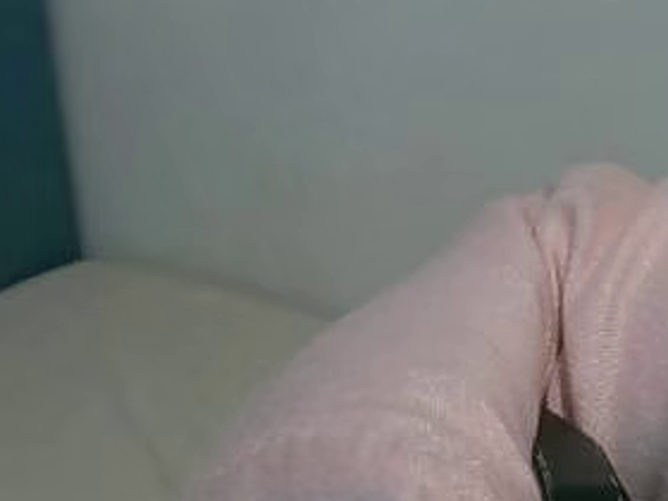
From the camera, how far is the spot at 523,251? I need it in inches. 4.6in
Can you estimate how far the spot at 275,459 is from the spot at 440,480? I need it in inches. 0.6in
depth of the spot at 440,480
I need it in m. 0.070m
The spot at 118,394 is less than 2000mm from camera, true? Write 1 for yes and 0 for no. 1
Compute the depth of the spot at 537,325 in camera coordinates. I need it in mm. 105mm
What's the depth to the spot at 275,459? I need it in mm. 77mm
